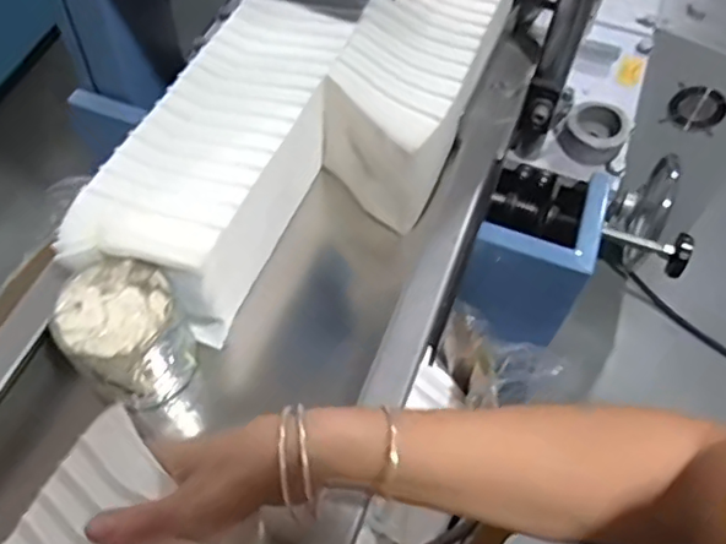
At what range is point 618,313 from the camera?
165.2cm

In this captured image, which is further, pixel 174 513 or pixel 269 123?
pixel 269 123

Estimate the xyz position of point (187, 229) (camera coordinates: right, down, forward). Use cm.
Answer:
(-12.8, -3.1, 51.0)

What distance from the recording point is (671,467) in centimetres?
35.2

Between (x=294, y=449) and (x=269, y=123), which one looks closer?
(x=294, y=449)

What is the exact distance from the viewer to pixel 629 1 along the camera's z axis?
1065 mm

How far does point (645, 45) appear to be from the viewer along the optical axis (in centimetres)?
100.0

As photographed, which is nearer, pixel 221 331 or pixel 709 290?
pixel 221 331

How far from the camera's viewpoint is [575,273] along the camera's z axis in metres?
0.77

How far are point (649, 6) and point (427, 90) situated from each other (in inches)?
25.50

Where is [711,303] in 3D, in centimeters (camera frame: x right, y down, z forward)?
(82.1, 7.4, 164.8)

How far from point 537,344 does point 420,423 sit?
18.18 inches

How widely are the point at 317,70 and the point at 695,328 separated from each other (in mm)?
1320

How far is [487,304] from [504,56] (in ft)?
0.93

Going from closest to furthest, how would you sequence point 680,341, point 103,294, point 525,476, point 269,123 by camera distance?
point 525,476 → point 103,294 → point 269,123 → point 680,341

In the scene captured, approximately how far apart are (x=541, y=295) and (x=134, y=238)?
47.0 cm

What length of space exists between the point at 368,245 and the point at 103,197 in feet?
0.90

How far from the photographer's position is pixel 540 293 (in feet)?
2.61

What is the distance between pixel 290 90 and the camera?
23.33 inches

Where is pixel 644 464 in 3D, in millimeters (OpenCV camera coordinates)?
(143, 98, 356)

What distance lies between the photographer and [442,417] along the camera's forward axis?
389mm

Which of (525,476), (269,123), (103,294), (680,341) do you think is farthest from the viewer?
(680,341)

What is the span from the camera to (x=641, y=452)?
0.36m
